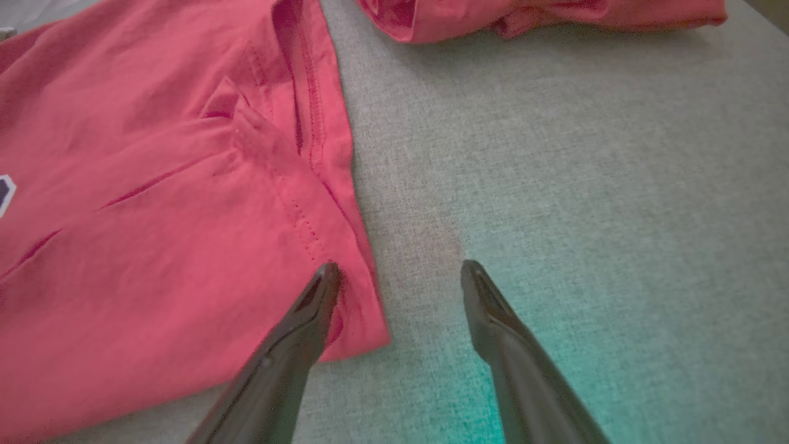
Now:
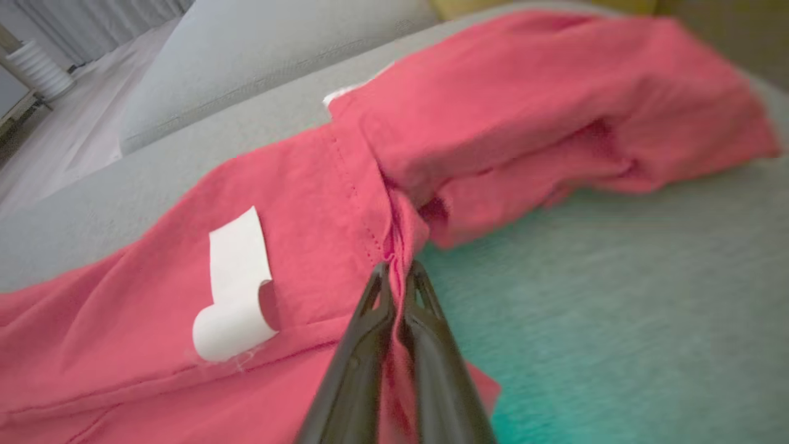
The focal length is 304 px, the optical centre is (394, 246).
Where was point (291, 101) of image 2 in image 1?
out of view
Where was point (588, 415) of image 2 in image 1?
[512, 189]
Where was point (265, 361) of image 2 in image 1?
[223, 123]
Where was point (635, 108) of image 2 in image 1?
out of view
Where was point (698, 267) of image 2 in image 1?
[630, 97]
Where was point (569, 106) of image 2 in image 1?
out of view
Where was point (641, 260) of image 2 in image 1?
[583, 87]
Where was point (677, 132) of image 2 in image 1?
out of view
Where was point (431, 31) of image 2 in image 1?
out of view
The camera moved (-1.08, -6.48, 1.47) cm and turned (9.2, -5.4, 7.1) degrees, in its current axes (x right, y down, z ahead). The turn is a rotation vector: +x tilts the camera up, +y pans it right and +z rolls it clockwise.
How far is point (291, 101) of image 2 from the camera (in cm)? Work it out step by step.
Same point in image 1: out of view, so can't triangulate
Depth by eye ≈ 26.1 cm
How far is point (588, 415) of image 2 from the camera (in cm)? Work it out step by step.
Same point in image 1: (512, 189)
Lens distortion: small
Without the rotation = (512, 189) rotated by (-9.2, 5.4, -7.1) degrees = (538, 221)
Shift in y = 221 - 415 = -194 px
Pixels from centre = 221 - 246 = -25 px
Depth = (focal length × move down - pixels from centre × move ahead) / shift = (304 × (-6.48) - (-25) × 1.47) / (-194) = (-1969.92 - (-36.75)) / (-194) = -1933.17 / (-194) = 10.0 cm
